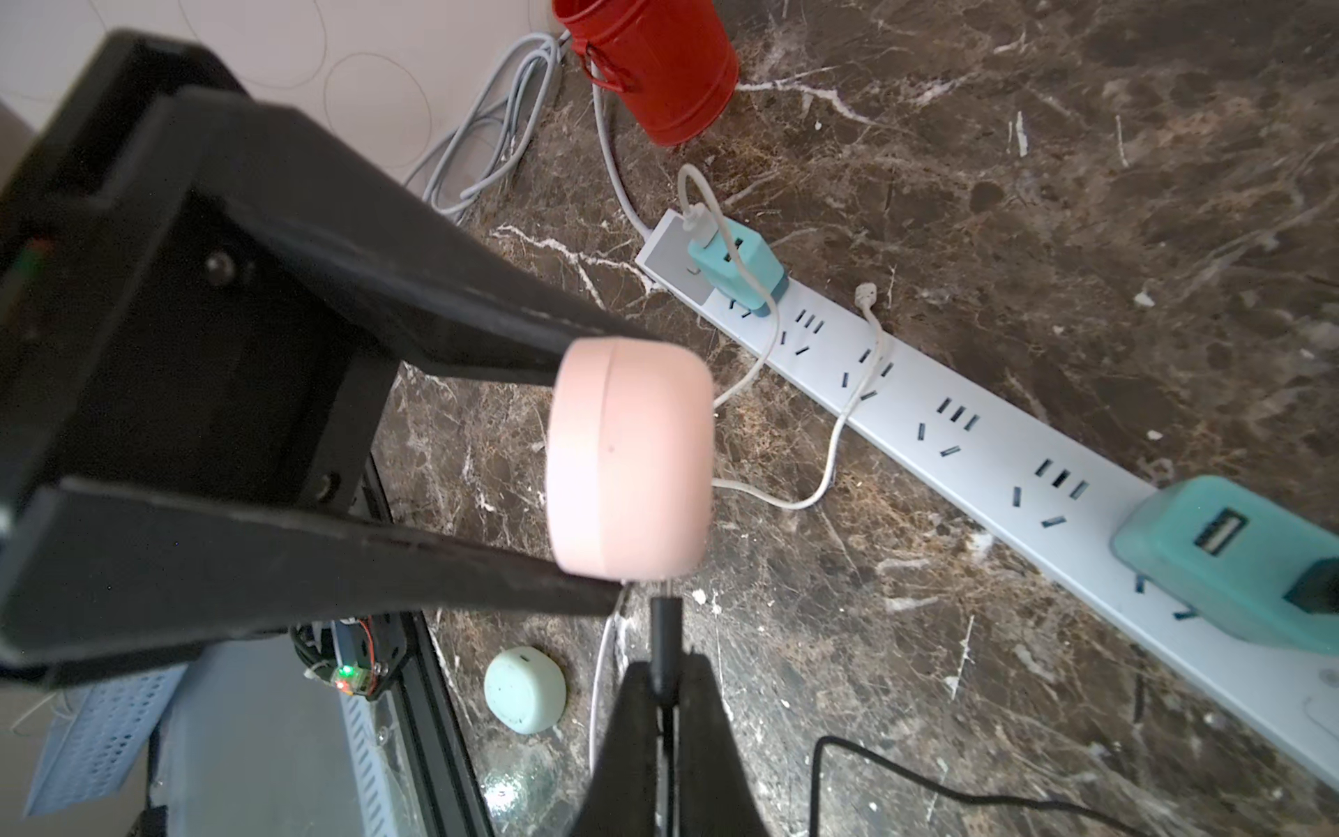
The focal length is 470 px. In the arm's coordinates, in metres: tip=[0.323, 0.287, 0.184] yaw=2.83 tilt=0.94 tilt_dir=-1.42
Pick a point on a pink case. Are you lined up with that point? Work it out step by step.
Pink case: pixel (630, 420)
Where the gripper would land, going straight down: (851, 635)
Gap right in the image ≈ 0.016 m, ignoring height (the point only appears left of the landing spot because of the viewpoint)
Gap up in the image ≈ 0.039 m
Image right, in the arm's axes = (cos(yaw), sin(yaw)) = (cos(2.83), sin(2.83)) = (-0.952, 0.307)
Image up, in the arm's axes = (-sin(yaw), cos(yaw)) = (-0.307, -0.952)
Move = gap right · image right + gap up · image up = 0.016 · (-0.952, 0.307) + 0.039 · (-0.307, -0.952) = (-0.027, -0.032) m
Goal = tip + move = (0.323, 0.287) + (-0.027, -0.032) = (0.296, 0.255) m
Distance to move = √((-0.027)² + (-0.032)²) = 0.042 m
Lined up (within 0.02 m)? 0.042 ≥ 0.02, so no
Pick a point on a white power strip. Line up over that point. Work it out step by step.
White power strip: pixel (1039, 489)
Where the gripper would land, going straight down: (851, 635)
Gap right in the image ≈ 0.085 m
Gap up in the image ≈ 0.054 m
Image right, in the arm's axes = (cos(yaw), sin(yaw)) = (cos(2.83), sin(2.83)) = (-0.952, 0.307)
Image up, in the arm's axes = (-sin(yaw), cos(yaw)) = (-0.307, -0.952)
Move = gap right · image right + gap up · image up = 0.085 · (-0.952, 0.307) + 0.054 · (-0.307, -0.952) = (-0.097, -0.025) m
Goal = tip + move = (0.323, 0.287) + (-0.097, -0.025) = (0.226, 0.262) m
Distance to move = √((-0.097)² + (-0.025)²) = 0.100 m
Lined up before moving (within 0.02 m)? 0.100 ≥ 0.02, so no
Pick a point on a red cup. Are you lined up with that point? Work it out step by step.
Red cup: pixel (657, 47)
Where the gripper would land, going straight down: (851, 635)
Gap right in the image ≈ -0.068 m
Gap up in the image ≈ 0.345 m
Image right, in the arm's axes = (cos(yaw), sin(yaw)) = (cos(2.83), sin(2.83)) = (-0.952, 0.307)
Image up, in the arm's axes = (-sin(yaw), cos(yaw)) = (-0.307, -0.952)
Move = gap right · image right + gap up · image up = -0.068 · (-0.952, 0.307) + 0.345 · (-0.307, -0.952) = (-0.041, -0.349) m
Goal = tip + move = (0.323, 0.287) + (-0.041, -0.349) = (0.282, -0.062) m
Distance to move = √((-0.041)² + (-0.349)²) = 0.351 m
Lined up (within 0.02 m)? 0.351 ≥ 0.02, so no
